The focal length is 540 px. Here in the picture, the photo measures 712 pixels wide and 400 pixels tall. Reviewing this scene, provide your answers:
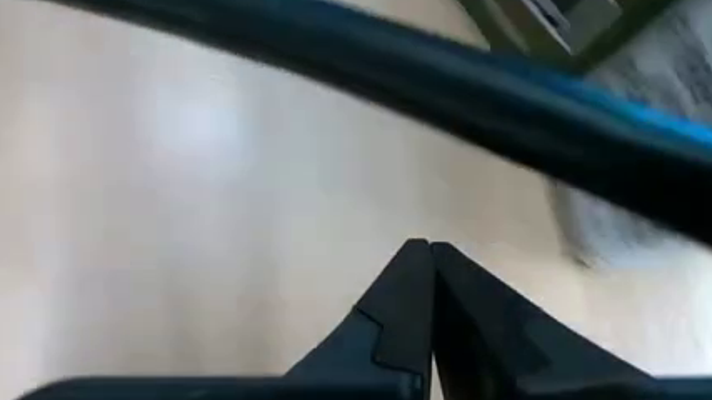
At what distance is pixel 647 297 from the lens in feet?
0.486

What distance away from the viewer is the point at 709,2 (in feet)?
0.313

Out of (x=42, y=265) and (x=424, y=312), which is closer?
(x=424, y=312)

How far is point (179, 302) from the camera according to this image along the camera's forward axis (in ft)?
0.560

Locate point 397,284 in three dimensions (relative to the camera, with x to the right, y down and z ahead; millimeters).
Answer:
(6, 13, 84)

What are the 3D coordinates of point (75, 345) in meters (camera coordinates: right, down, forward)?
(-0.082, 0.043, 0.163)

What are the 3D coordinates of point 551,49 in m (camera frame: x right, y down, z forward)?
(0.050, -0.039, 0.136)

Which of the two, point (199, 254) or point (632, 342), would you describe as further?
point (199, 254)

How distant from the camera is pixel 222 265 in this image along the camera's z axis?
0.175 meters

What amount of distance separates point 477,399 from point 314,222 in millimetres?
78

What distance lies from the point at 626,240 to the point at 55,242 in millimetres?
167

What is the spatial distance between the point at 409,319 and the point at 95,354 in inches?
5.00

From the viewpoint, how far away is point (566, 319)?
14.3cm

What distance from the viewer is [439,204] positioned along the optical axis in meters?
0.146

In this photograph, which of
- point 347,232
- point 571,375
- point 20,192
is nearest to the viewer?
point 571,375

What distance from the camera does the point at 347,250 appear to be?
140mm

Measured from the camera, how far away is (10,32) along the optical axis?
7.24 inches

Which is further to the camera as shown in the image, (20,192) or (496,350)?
(20,192)

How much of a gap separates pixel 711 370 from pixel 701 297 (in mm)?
20

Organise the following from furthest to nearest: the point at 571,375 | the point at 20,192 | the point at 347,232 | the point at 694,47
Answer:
the point at 20,192
the point at 347,232
the point at 694,47
the point at 571,375

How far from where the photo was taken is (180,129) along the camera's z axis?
0.605 ft
